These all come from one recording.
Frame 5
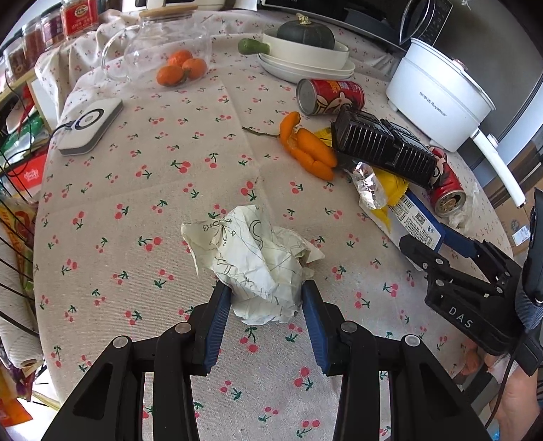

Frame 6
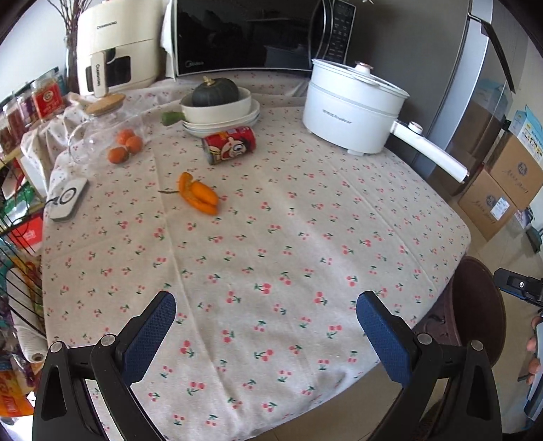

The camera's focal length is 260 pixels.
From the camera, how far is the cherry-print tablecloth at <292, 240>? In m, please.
approximately 0.278 m
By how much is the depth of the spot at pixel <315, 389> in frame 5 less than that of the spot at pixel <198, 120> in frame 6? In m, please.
0.263 m
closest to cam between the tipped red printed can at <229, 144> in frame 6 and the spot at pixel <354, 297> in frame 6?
the spot at pixel <354, 297> in frame 6
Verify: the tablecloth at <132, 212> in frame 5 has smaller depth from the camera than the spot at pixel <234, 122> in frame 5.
yep
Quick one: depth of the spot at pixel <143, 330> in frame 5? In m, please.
approximately 0.109 m
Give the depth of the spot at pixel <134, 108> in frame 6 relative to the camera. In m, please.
approximately 0.380 m
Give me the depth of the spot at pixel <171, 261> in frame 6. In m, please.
approximately 0.234 m
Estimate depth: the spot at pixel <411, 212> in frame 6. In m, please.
approximately 0.342 m
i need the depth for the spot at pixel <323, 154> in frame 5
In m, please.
approximately 0.196 m
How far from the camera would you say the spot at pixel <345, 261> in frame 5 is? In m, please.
approximately 0.165 m
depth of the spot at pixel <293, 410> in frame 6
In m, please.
approximately 0.146 m
